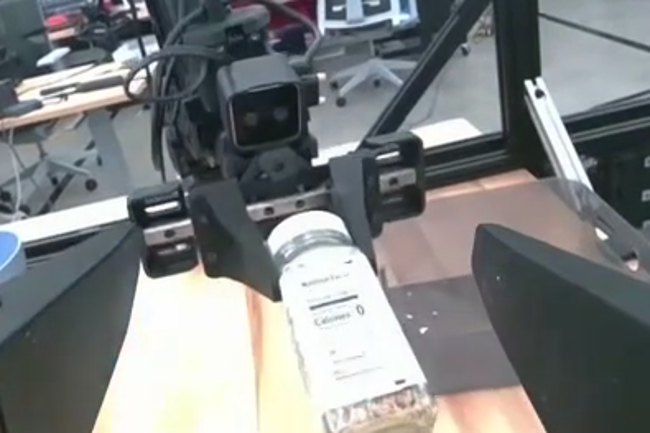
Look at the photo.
tool tip to the lid at (306, 223), distance please
(Unit: cm)
Answer: 12.7 centimeters
